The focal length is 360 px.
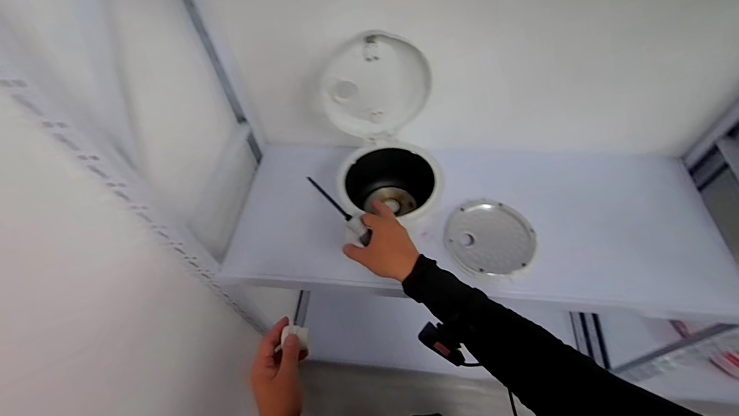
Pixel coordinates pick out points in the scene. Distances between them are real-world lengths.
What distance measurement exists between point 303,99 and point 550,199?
827mm

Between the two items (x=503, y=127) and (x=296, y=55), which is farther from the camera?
(x=503, y=127)

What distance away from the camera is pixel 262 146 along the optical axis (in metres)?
1.059

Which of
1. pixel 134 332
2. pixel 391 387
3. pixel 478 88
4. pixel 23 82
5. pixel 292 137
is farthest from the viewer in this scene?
pixel 391 387

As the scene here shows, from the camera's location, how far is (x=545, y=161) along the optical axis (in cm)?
111.9

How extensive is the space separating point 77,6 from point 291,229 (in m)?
0.773

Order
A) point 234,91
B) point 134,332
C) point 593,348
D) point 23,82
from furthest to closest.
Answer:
point 593,348 → point 234,91 → point 134,332 → point 23,82

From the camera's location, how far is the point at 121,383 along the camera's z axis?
1.904 feet

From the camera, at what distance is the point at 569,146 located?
1047 millimetres

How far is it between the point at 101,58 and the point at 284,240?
72.7 centimetres

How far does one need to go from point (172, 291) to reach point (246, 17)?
611mm

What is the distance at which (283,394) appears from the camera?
0.483 m

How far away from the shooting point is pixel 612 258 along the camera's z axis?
3.446 ft

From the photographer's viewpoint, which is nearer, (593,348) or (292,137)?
(292,137)

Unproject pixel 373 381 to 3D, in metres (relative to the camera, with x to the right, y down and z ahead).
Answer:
(0.019, 0.817, 1.694)

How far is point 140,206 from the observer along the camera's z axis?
616mm

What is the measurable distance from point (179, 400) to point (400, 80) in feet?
2.397

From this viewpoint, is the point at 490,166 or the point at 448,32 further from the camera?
the point at 490,166

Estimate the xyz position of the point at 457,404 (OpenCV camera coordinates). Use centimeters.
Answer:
(38.4, 85.9, 157.3)

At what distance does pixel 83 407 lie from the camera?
1.704ft

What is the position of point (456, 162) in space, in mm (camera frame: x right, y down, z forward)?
(310, -162, 1277)

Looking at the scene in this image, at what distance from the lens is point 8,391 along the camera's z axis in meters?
0.438

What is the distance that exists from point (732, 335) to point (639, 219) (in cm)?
31.1
